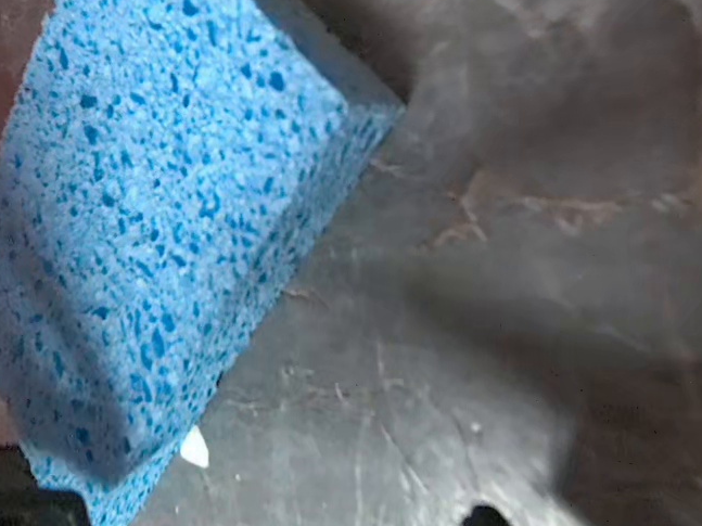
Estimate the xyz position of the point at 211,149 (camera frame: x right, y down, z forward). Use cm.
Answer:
(-2.4, -1.9, 12.2)

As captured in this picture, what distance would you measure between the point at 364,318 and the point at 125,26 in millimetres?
67

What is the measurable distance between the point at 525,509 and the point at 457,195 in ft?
0.142

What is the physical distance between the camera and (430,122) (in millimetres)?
115

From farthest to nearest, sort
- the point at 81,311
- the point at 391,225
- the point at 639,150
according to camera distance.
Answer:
the point at 81,311 > the point at 391,225 > the point at 639,150

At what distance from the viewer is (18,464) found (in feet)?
0.573

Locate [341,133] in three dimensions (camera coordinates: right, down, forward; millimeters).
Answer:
(-2, -18, 108)

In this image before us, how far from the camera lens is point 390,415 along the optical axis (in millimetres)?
128

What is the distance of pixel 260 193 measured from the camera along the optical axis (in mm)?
116

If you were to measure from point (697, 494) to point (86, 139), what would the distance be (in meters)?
0.115

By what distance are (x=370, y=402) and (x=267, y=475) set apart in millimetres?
30

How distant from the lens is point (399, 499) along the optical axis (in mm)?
130

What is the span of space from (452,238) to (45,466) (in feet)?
0.363

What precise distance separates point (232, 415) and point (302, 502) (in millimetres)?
21

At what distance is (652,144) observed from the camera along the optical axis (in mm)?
98

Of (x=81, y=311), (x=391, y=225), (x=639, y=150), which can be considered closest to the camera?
(x=639, y=150)

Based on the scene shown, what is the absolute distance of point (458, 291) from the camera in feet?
0.384

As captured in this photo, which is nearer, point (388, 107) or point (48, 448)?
point (388, 107)

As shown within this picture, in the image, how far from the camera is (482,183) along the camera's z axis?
0.112m

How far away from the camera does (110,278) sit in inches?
5.65

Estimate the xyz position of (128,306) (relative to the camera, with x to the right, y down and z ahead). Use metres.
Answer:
(-0.044, 0.007, 0.141)

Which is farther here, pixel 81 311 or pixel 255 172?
pixel 81 311

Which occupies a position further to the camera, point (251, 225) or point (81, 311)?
point (81, 311)
